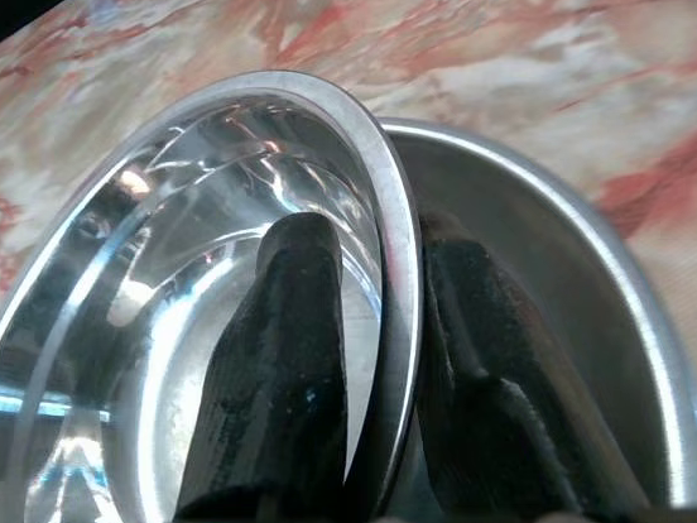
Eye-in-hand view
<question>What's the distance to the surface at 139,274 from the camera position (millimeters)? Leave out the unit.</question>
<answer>165</answer>
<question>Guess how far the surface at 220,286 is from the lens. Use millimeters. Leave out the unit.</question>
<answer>162</answer>
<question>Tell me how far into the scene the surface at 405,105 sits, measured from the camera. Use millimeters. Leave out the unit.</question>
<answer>213</answer>
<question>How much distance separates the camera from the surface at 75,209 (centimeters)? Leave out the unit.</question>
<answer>15.2</answer>
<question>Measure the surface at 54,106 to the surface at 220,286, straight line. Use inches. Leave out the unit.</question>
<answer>13.6</answer>
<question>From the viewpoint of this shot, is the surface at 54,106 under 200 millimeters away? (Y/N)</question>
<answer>N</answer>
